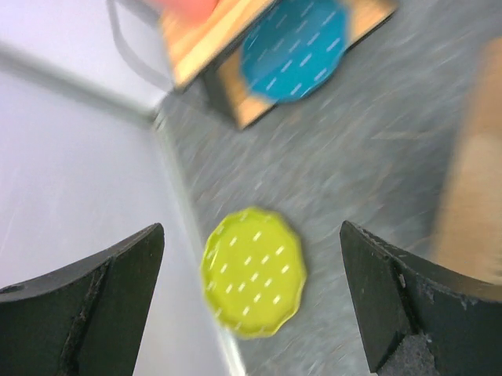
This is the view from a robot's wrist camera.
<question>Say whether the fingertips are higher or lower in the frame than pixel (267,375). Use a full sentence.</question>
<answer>The fingertips are higher in the frame.</answer>
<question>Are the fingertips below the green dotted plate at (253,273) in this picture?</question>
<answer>No.</answer>
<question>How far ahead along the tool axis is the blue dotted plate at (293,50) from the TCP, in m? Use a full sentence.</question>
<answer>Along where the gripper points, the separation between its tips and the blue dotted plate at (293,50) is 0.408 meters.</answer>
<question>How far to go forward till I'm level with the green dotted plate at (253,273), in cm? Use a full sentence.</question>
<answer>The gripper's remaining advance to be level with the green dotted plate at (253,273) is 12.8 centimeters.</answer>
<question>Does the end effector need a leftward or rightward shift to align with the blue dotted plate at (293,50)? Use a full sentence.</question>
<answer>In this image, the blue dotted plate at (293,50) sits on the gripper's right.</answer>
